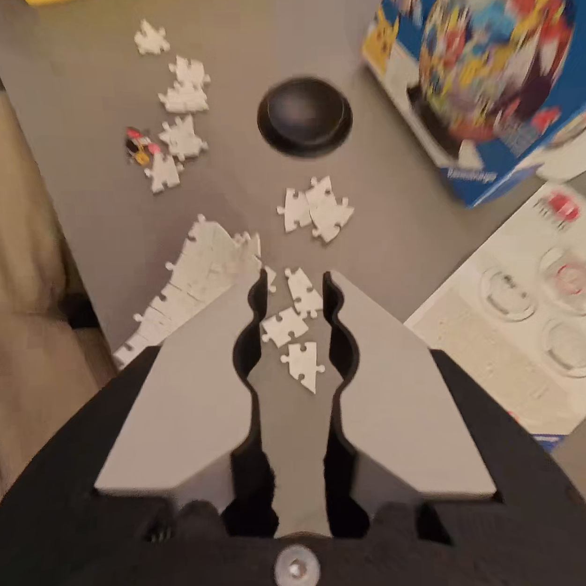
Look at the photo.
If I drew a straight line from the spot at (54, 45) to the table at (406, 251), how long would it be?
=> Approximately 0.407 m
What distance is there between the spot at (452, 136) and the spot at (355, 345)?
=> Approximately 0.296 m
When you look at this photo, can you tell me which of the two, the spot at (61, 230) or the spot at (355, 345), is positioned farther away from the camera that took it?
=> The spot at (61, 230)
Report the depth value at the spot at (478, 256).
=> Approximately 0.333 m
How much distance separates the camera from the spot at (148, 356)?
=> Approximately 0.091 m
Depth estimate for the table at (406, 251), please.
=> Approximately 0.337 m
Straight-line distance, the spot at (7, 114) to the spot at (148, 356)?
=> Approximately 0.420 m
